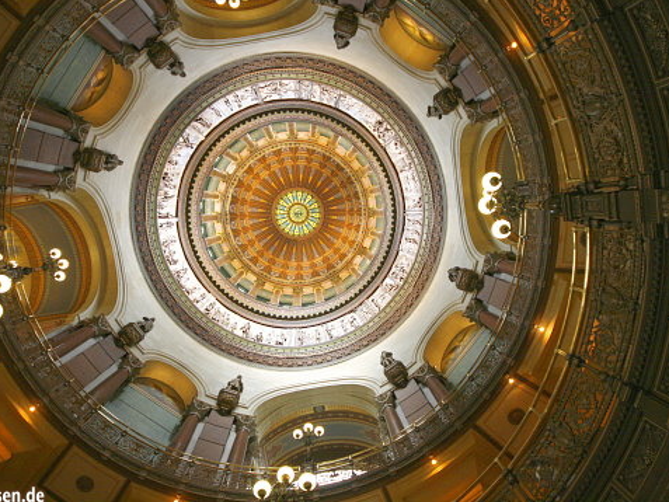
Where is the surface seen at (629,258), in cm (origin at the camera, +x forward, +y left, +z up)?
(893, -519, -13)

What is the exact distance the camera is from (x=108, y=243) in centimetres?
1552

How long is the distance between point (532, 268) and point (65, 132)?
12.5 metres

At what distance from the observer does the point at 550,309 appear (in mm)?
12033

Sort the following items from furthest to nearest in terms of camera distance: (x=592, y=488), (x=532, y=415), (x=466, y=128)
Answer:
(x=466, y=128) > (x=532, y=415) > (x=592, y=488)

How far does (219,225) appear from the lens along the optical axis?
2057 cm

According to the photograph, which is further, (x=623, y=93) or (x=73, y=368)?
(x=73, y=368)

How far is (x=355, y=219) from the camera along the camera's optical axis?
2173cm

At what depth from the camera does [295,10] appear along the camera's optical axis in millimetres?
13482

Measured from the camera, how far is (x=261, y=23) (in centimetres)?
1388

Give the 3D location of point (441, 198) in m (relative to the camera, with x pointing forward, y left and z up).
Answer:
(16.59, -3.57, 1.78)

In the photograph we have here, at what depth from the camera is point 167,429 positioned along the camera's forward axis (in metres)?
14.9

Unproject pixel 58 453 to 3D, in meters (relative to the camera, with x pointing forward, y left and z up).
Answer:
(11.76, 6.93, -5.08)

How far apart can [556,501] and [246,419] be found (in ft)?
31.1

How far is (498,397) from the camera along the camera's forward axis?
1281 cm

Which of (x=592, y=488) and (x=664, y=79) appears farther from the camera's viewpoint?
(x=592, y=488)

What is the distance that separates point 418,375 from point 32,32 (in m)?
13.8

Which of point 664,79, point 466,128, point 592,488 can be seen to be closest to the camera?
point 664,79

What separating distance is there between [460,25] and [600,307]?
648 cm

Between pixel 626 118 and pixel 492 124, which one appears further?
pixel 492 124

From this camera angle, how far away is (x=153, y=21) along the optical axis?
12274 millimetres

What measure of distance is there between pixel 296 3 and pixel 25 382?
39.7 ft

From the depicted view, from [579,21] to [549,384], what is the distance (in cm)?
817
